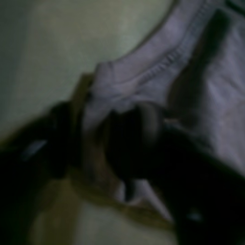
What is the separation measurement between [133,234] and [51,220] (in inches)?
2.32

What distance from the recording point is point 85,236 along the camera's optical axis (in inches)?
4.69

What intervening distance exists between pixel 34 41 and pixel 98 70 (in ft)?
0.155

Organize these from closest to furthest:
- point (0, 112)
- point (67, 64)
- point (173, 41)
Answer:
point (0, 112)
point (67, 64)
point (173, 41)

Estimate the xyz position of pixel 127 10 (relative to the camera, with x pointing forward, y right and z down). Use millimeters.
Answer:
(150, 3, -90)

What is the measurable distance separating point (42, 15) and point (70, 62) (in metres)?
0.038

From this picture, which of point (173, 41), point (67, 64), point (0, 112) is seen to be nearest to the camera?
point (0, 112)

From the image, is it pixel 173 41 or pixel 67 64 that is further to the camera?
pixel 173 41

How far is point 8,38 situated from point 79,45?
1.83 inches

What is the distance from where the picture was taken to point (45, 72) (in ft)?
0.395

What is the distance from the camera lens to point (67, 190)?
0.112 meters

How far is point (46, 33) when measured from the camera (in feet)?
0.404

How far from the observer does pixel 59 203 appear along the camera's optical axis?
110 millimetres

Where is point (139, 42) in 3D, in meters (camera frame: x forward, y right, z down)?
(0.148, 0.013, -0.063)

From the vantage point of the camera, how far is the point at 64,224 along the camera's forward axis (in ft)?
0.371

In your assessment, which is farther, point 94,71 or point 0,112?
point 94,71

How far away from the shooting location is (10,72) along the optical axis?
0.366 ft

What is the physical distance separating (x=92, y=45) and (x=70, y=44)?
0.053 feet

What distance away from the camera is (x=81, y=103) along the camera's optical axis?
0.405 ft

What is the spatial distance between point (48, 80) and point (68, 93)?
1.6 cm

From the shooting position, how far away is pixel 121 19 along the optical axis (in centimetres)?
14.7

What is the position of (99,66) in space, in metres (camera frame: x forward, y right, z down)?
(0.133, -0.017, -0.040)
